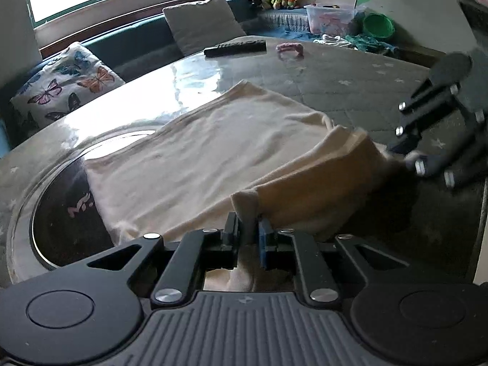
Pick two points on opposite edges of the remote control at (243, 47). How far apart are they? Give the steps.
Real span ≈ 16.5 cm
Endpoints: (203, 51), (266, 45)
Span in pixels = sqrt((266 - 203)^2 + (51 - 45)^2) = 63 px
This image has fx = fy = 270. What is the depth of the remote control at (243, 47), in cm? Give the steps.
Depth = focal length * real span / span in pixels = 270 * 16.5 / 63 = 70.7 cm
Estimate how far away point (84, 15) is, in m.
1.900
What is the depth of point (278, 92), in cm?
42.3
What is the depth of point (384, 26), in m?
1.621
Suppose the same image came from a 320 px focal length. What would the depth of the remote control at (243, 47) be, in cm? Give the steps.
Depth = focal length * real span / span in pixels = 320 * 16.5 / 63 = 83.8 cm
